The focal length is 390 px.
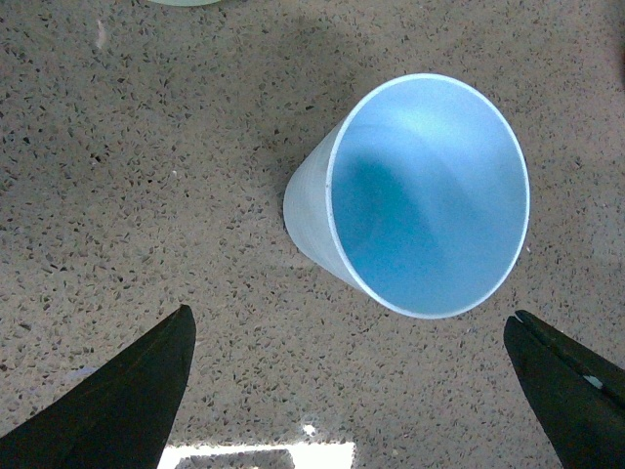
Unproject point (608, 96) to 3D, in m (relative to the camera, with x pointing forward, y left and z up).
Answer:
(0.273, -0.210, 0.102)

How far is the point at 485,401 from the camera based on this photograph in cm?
23.1

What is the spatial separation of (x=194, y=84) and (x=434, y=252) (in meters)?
0.128

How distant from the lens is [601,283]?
26.7cm

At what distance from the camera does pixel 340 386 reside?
0.200 metres

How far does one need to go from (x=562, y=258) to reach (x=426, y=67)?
0.153 meters

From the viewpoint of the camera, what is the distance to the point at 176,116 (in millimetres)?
172

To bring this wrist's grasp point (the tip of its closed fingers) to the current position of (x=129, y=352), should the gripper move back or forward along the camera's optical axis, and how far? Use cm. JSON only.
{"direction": "back", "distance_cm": 2.1}

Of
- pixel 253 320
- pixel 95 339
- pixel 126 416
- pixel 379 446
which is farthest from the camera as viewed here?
pixel 379 446

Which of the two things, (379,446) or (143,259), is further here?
(379,446)

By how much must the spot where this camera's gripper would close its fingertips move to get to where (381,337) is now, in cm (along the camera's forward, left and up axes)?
(10.6, -2.8, -3.1)

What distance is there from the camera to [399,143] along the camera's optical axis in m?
0.168

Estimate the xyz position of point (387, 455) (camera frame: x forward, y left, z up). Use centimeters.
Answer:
(20.9, -4.0, -11.6)

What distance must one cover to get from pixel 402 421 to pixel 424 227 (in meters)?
0.112

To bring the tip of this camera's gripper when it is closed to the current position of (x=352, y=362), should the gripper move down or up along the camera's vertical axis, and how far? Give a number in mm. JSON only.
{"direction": "down", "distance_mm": 42}

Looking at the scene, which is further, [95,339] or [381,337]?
[381,337]

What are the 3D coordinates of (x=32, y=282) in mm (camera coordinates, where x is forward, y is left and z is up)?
(153, 111, -17)

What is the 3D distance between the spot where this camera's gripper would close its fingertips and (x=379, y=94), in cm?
6.8

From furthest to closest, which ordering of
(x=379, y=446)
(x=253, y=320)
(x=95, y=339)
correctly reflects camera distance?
(x=379, y=446), (x=253, y=320), (x=95, y=339)

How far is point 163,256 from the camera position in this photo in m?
0.170

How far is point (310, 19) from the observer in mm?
195

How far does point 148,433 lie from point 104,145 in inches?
4.97

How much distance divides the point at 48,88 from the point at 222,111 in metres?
0.069

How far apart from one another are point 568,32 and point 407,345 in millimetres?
237

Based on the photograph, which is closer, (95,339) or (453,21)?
(95,339)

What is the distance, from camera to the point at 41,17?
0.505 ft

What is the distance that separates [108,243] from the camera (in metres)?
0.162
